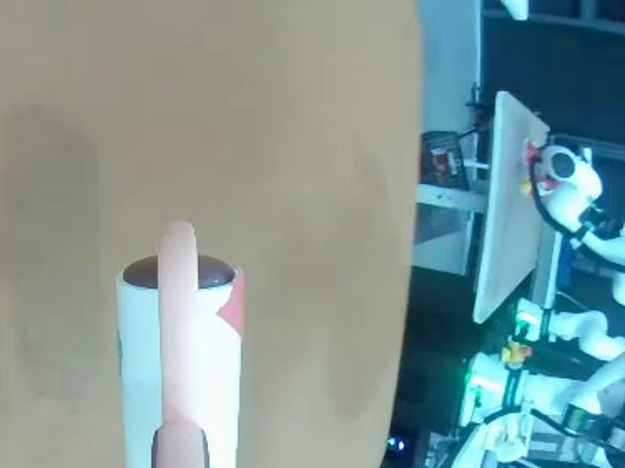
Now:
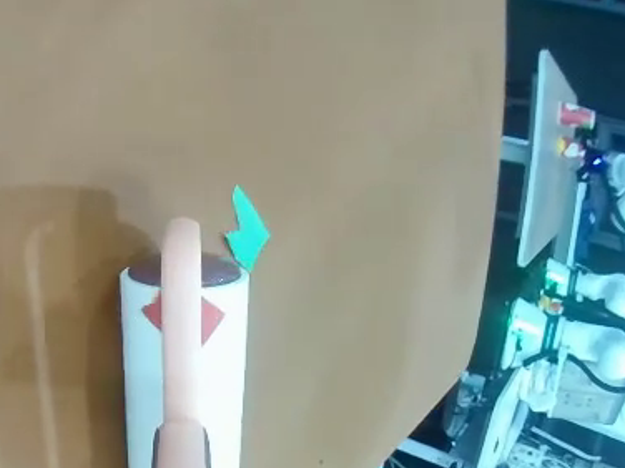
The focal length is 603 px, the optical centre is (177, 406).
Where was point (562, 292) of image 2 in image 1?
[533, 336]
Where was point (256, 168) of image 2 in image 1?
out of view
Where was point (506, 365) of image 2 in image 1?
[465, 422]
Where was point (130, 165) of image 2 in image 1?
out of view
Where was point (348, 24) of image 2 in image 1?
[93, 221]
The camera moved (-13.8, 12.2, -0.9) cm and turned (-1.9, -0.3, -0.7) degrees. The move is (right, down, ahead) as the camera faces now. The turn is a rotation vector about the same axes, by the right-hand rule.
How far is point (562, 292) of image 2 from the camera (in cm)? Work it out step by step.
In image 1: (533, 336)
Lens distortion: too large to triangulate
Depth by eye ≈ 205.1 cm
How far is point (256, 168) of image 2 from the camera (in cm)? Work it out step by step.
In image 1: out of view, so can't triangulate
Depth by eye ≈ 26.7 cm
